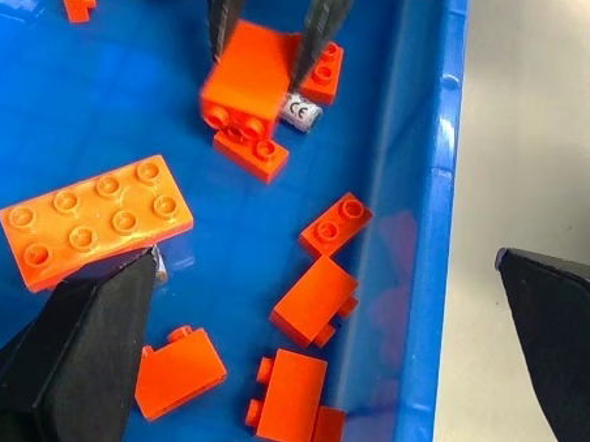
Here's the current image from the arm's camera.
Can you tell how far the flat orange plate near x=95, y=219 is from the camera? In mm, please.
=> 171 mm
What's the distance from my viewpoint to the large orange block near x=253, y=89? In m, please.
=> 0.203 m
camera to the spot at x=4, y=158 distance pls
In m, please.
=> 0.197 m
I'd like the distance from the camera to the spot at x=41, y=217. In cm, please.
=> 16.8 cm
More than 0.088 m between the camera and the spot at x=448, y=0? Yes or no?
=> yes
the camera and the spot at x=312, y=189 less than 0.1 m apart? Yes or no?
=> no
